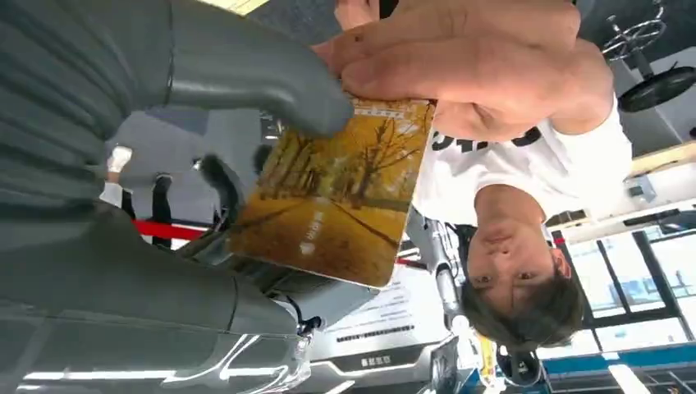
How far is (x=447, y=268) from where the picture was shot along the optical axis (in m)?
1.775

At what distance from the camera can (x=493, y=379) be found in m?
1.704

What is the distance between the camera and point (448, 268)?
5.824 feet
